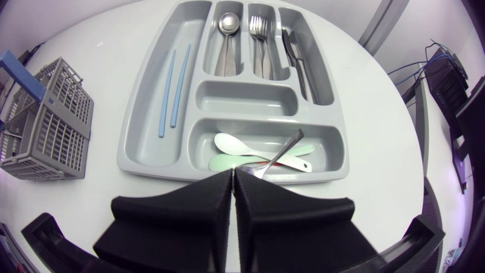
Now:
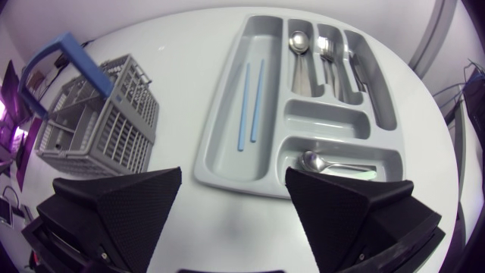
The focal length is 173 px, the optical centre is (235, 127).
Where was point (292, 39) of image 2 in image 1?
[222, 21]
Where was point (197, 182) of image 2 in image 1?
[123, 171]
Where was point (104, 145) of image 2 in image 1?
[43, 145]
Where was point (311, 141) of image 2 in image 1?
[227, 122]
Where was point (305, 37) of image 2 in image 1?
[236, 18]
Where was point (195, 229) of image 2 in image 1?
hidden
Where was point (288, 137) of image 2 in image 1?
[199, 120]
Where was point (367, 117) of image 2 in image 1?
[294, 93]
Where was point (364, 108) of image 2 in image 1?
[290, 83]
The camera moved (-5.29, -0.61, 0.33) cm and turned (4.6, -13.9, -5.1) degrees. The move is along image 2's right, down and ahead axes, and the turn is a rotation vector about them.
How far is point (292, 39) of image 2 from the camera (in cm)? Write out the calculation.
Match in image 1: (222, 21)
Lens distortion: too large to triangulate
Estimated depth ≈ 31.8 cm
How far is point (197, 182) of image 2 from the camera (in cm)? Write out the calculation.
Match in image 1: (123, 171)
Lens distortion: too large to triangulate
Estimated depth ≈ 21.4 cm
